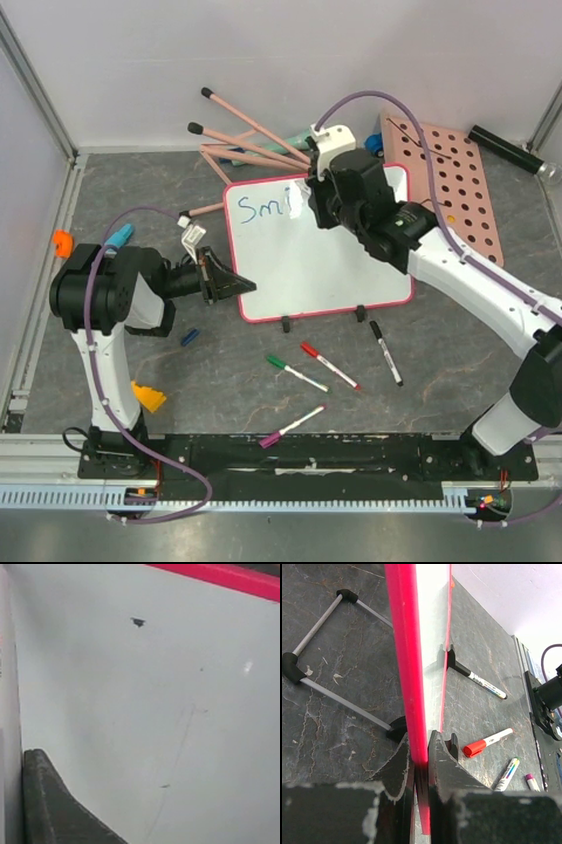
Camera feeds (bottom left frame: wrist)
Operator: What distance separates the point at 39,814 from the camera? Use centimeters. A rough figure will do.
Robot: 10 centimeters
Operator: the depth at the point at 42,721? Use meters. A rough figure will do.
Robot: 0.21 meters
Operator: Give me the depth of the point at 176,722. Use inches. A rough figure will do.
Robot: 8 inches
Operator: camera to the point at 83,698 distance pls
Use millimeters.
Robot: 206 millimeters
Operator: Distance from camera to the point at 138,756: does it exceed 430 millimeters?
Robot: no
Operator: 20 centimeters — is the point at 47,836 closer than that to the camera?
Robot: yes
